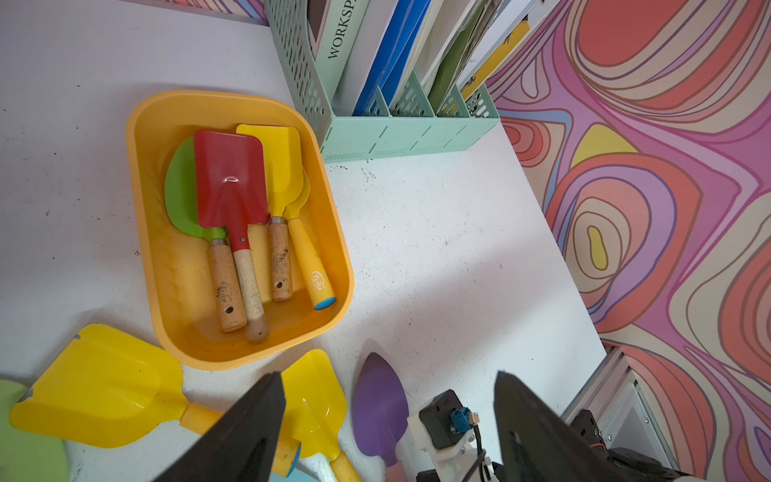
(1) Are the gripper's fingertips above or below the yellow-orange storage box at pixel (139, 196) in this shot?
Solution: below
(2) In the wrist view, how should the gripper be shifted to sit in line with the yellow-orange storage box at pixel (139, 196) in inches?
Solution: left by 7.9, up by 0.7
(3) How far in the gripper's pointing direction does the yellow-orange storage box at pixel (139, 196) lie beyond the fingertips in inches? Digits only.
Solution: 5.8
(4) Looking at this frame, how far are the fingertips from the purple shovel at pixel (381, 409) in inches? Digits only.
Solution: 10.0
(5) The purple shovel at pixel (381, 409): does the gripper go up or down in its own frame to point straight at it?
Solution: down
